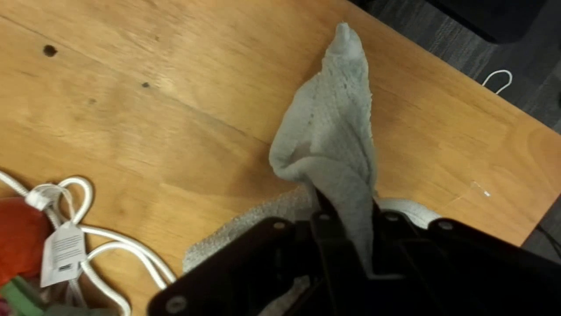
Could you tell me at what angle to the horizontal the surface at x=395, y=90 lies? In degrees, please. ~0°
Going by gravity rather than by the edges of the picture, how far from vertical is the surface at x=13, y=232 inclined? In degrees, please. ~31°
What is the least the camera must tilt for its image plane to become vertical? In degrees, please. ~73°
